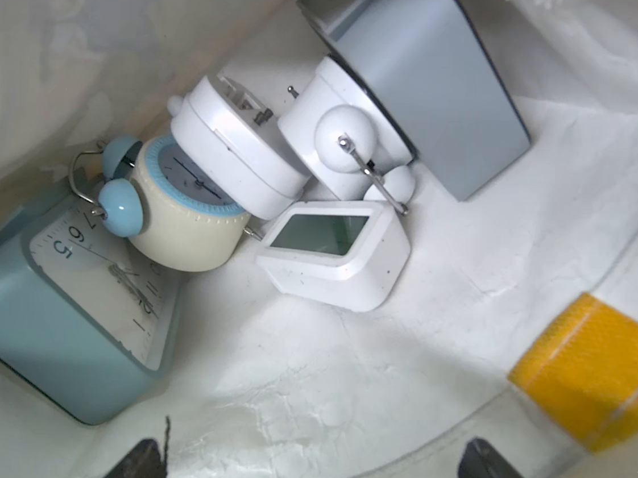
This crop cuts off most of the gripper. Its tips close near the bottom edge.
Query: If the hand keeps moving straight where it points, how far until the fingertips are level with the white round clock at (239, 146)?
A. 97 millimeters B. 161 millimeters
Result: B
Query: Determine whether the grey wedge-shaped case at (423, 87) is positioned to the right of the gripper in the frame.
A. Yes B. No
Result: A
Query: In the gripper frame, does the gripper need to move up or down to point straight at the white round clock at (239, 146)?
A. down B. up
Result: B
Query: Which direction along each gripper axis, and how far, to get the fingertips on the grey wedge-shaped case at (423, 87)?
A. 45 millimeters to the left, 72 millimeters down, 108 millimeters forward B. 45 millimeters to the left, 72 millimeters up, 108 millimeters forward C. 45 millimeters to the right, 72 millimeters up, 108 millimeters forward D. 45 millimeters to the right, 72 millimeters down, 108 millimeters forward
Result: C
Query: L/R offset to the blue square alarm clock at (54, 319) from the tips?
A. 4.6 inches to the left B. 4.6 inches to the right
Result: A
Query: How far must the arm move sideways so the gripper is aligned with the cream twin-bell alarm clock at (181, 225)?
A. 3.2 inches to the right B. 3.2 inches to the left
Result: B
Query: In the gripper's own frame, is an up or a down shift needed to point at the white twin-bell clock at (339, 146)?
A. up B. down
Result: A
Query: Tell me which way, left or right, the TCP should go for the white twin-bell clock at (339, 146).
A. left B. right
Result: B
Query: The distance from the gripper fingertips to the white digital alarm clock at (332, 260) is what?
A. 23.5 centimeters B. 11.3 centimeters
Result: B
